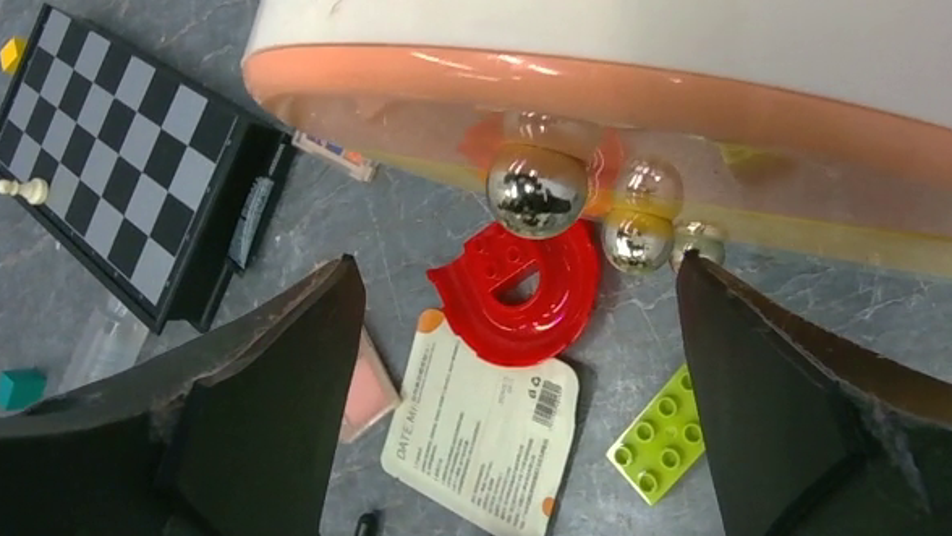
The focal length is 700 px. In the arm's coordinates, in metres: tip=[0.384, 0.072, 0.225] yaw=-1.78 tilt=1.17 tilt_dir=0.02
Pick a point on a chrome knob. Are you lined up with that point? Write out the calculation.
Chrome knob: pixel (536, 193)
Spot straight below the gripper: (732, 315)
Offset right in the image ≈ 0.005 m, ignoring height (the point only appears left of the landing spot because of the viewpoint)
Offset up in the image ≈ 0.016 m
Image right, in the arm's axes = (cos(yaw), sin(yaw)) = (cos(-1.78), sin(-1.78)) = (-0.208, -0.978)
Image up, in the arm's axes = (-sin(yaw), cos(yaw)) = (0.978, -0.208)
Move = offset right · image right + offset up · image up = 0.005 · (-0.208, -0.978) + 0.016 · (0.978, -0.208) = (0.015, -0.008) m
Goal = tip + move = (0.384, 0.072) + (0.015, -0.008) = (0.399, 0.064) m
Length of the move = √(0.015² + (-0.008)²) = 0.017 m
Lined up (within 0.02 m)? 0.017 < 0.02, so yes
